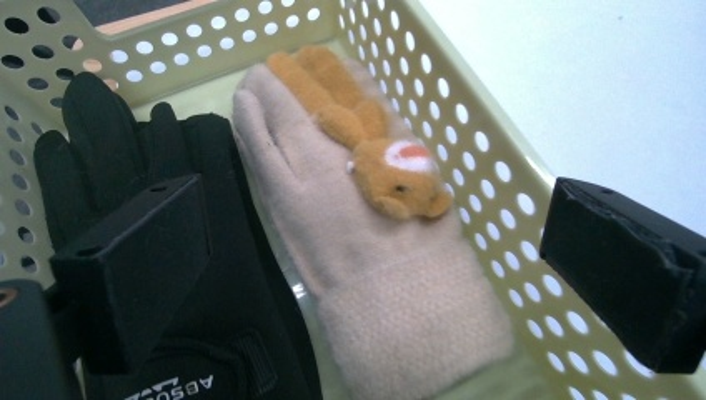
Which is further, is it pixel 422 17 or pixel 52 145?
pixel 52 145

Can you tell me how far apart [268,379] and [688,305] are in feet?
0.431

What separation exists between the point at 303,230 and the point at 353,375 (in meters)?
0.063

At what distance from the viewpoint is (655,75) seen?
9.72 inches

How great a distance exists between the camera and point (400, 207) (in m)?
0.154

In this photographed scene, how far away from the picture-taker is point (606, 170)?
0.218 metres

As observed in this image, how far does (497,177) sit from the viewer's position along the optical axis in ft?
0.475

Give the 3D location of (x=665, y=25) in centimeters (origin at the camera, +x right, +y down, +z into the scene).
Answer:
(23.0, -12.9, 26.5)

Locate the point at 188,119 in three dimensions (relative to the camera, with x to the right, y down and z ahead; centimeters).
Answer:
(-9.6, -4.7, 21.0)

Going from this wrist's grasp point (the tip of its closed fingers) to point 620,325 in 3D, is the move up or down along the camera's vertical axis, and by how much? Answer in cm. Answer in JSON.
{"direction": "down", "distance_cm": 3.0}

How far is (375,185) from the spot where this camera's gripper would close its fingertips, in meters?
0.046

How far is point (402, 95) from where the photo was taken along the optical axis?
195mm

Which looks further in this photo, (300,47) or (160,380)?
(300,47)

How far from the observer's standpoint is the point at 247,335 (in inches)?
5.73

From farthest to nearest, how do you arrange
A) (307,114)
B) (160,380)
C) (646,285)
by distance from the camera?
(307,114)
(160,380)
(646,285)

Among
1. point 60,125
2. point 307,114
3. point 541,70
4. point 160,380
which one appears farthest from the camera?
point 541,70

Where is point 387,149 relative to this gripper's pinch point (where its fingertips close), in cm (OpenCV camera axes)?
(1.0, -1.8, 5.2)

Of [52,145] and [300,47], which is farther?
[300,47]

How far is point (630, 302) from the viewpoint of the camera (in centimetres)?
7.0

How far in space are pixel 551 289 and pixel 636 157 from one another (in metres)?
0.142

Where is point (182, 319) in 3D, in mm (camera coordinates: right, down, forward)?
(-70, 49, 148)

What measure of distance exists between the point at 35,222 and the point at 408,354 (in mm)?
187

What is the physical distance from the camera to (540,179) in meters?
0.125

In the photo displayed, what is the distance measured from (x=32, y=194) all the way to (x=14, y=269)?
0.046 metres

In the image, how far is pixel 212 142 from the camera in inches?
7.49

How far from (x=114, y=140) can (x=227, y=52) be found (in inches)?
3.50

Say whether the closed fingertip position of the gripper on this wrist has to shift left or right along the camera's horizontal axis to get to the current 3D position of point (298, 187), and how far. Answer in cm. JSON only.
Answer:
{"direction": "left", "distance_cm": 3.0}
